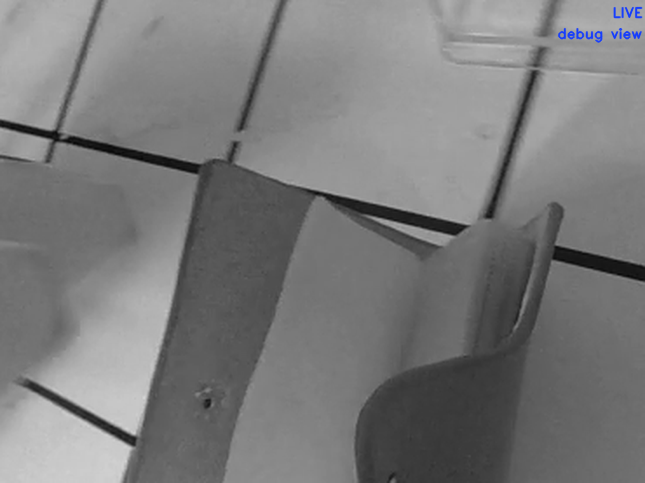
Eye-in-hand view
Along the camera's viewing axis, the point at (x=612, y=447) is 16.3 cm out.
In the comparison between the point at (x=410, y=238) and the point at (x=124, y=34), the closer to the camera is the point at (x=410, y=238).
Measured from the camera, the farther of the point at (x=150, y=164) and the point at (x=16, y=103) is the point at (x=16, y=103).
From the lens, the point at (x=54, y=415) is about 26.7 cm away.
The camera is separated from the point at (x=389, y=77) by 22.3 cm.
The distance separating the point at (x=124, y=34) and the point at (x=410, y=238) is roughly 16.4 cm.
